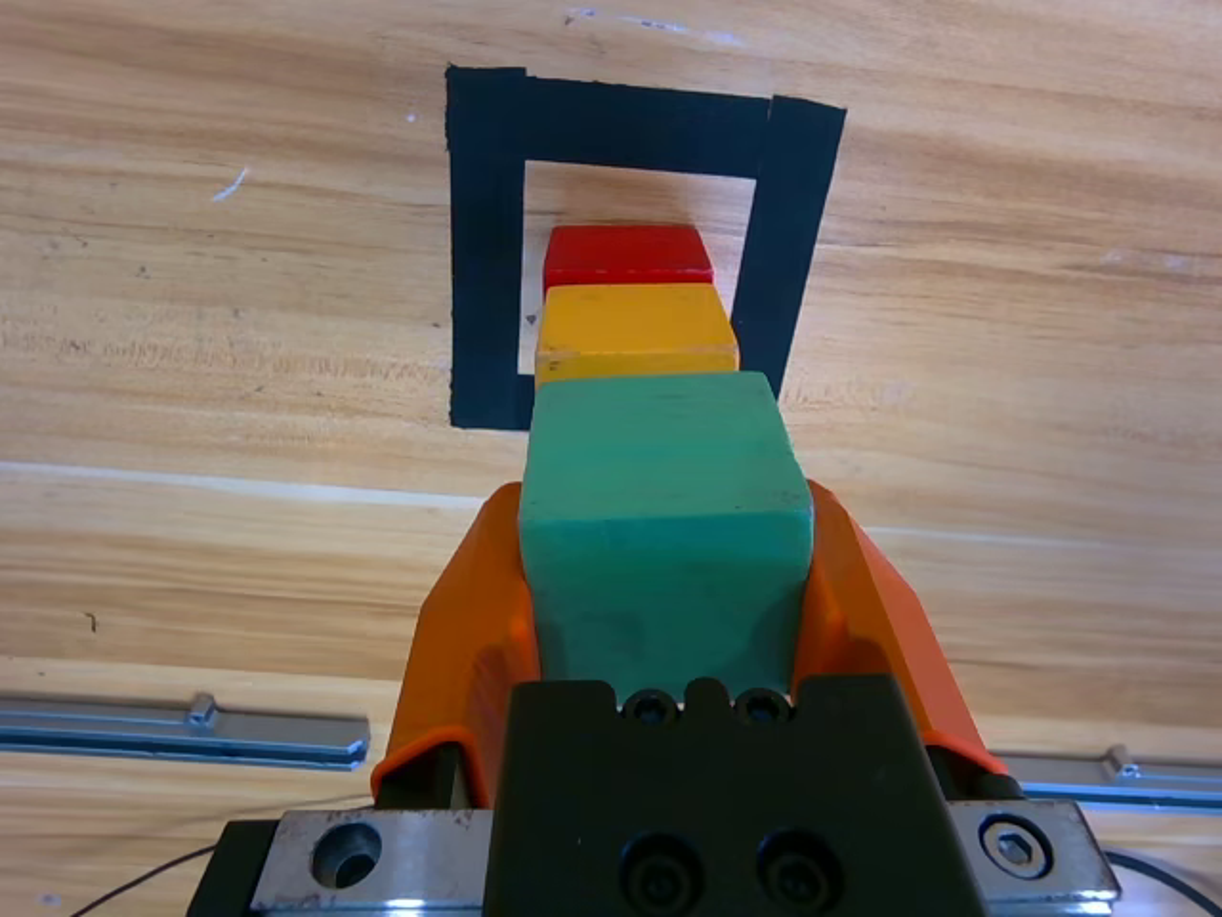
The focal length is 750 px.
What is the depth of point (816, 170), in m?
0.20
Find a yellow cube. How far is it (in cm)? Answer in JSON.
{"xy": [634, 331], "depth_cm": 15.0}
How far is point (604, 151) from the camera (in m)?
0.20
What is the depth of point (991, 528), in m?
0.26
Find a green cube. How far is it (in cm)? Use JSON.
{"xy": [659, 518], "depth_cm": 10.5}
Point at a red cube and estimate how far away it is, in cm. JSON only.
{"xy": [629, 255], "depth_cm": 18.5}
